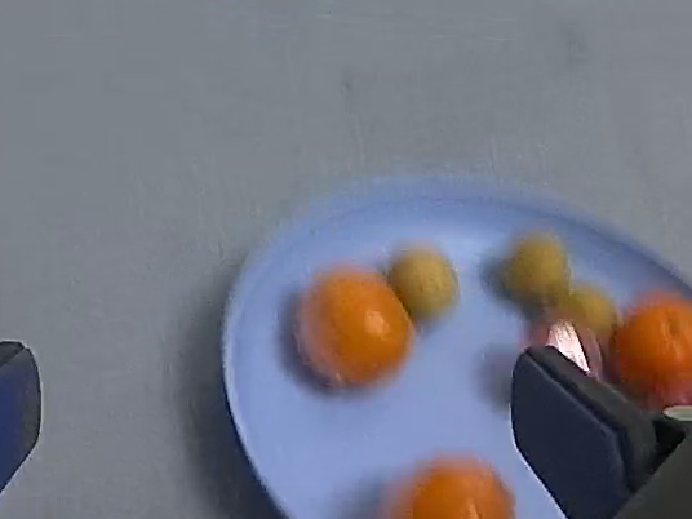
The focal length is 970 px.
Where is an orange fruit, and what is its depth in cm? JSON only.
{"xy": [349, 318], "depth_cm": 30.4}
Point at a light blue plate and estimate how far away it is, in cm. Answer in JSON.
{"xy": [327, 452], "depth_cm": 28.9}
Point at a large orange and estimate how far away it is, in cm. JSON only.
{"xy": [665, 336], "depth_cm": 31.8}
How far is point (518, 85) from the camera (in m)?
0.493
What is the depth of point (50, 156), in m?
0.382
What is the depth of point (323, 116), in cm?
44.1
